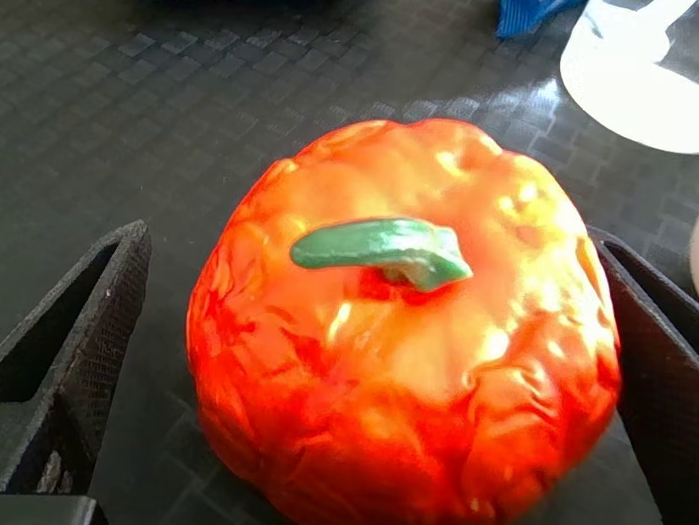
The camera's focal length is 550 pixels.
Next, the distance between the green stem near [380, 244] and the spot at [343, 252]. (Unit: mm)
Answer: Around 5 mm
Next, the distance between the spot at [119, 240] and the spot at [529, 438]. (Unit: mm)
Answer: Around 79 mm
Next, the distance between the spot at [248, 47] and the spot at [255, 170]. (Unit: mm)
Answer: Around 58 mm
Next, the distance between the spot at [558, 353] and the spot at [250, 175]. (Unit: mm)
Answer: Around 106 mm
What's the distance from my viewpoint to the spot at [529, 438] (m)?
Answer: Around 0.08 m
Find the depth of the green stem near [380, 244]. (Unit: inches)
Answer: Around 3 in
